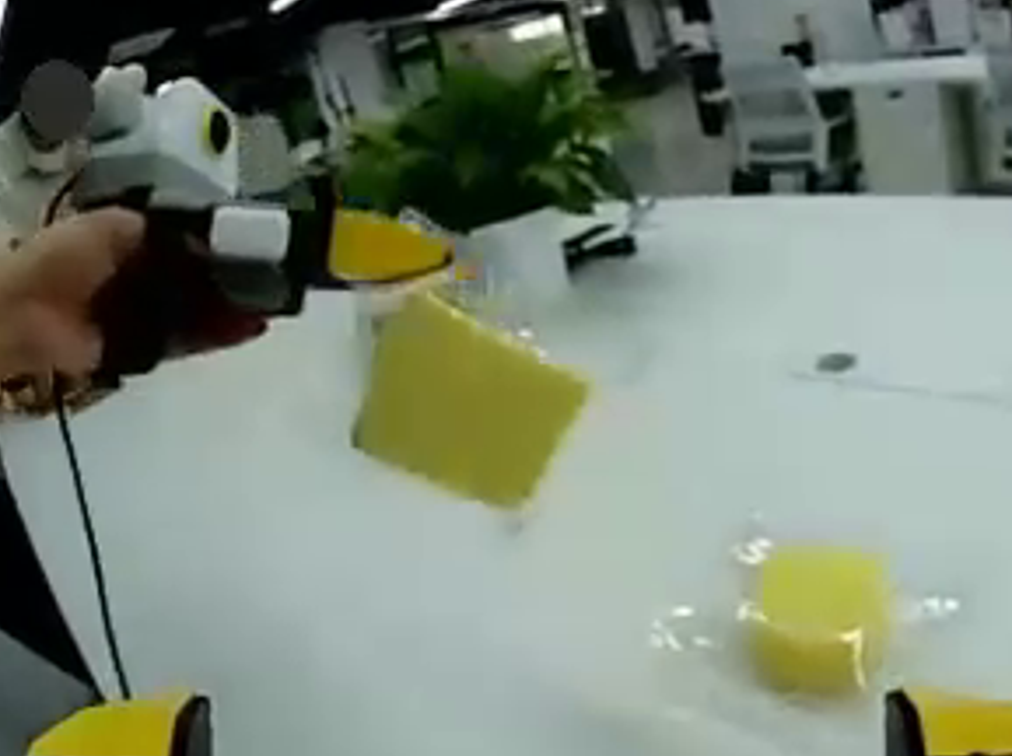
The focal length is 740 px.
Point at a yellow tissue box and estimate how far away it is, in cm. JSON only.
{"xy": [474, 411], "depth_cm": 29.9}
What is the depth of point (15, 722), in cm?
33.2
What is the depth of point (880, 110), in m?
2.830
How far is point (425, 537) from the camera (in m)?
0.543
